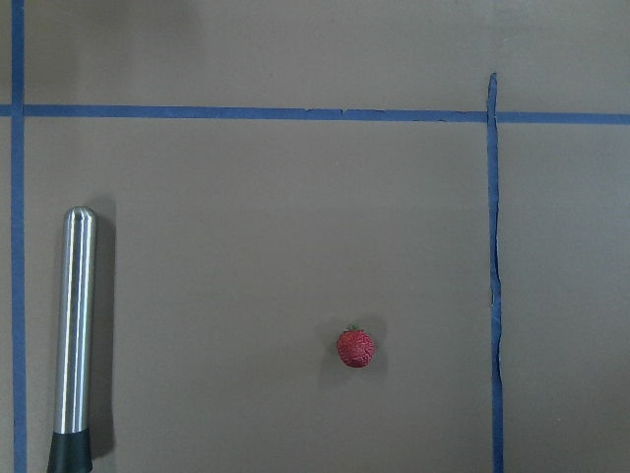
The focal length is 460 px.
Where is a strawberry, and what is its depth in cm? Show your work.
Position in the image: (355, 345)
Edges: (341, 334), (370, 362)
Size in the image = √((370 - 341)² + (362 - 334)²) = 40 px
Actual size ≈ 3.2 cm
Depth = focal length · actual size / size in the image = 460 · 3.2 / 40 = 36.8 cm
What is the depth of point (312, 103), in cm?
39.1
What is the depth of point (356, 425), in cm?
39.1
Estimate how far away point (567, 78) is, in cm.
41.5
